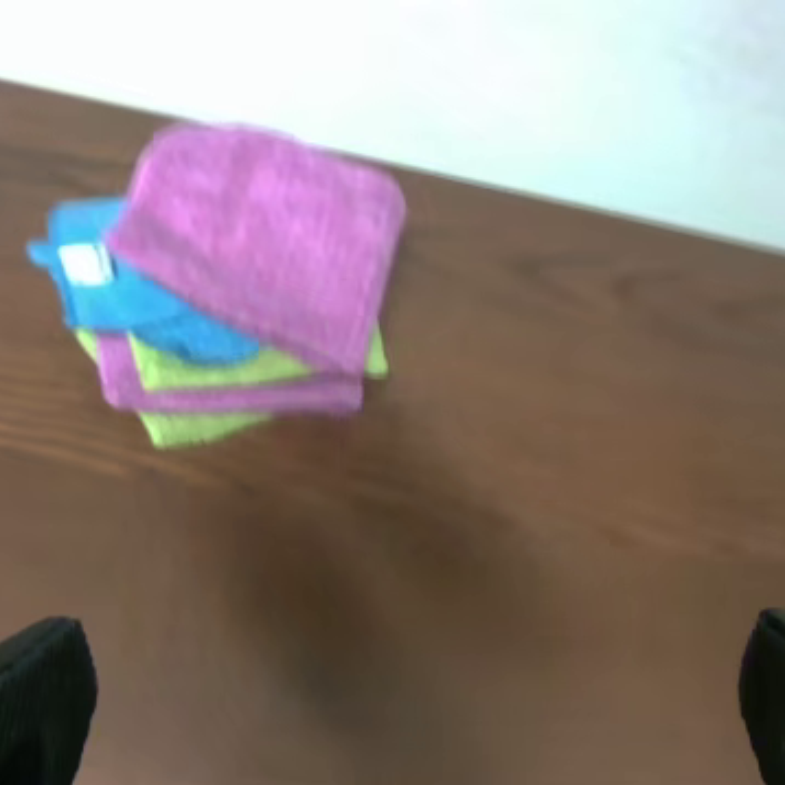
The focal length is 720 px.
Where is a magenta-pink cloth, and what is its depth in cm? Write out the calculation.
Position in the image: (259, 222)
Edge pixels: (130, 193), (384, 282)
Size in pixels = √((384 - 130)² + (282 - 193)²) = 269 px
Physical size ≈ 15.1 cm
Depth = focal length · physical size / size in pixels = 720 · 15.1 / 269 = 40.4 cm
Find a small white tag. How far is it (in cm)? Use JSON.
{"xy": [84, 259], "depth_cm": 41.6}
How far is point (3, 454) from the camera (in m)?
0.413
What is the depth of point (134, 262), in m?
0.381
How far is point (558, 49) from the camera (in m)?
0.598
